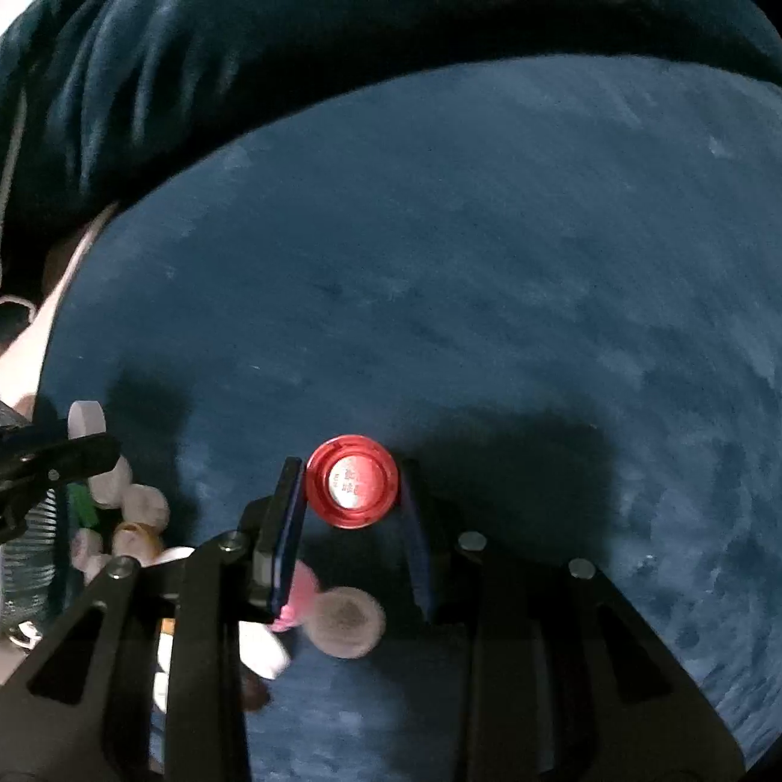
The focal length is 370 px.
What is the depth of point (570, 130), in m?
0.168
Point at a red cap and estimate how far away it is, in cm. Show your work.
Pixel: (350, 473)
Opposite edges: (351, 435), (351, 528)
Size in the image = 528 - 435 = 93 px
Actual size: about 3.0 cm
Distance = focal length * actual size / size in the image = 370 * 3.0 / 93 = 11.9 cm
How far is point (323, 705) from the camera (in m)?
0.123
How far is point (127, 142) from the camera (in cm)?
24.5
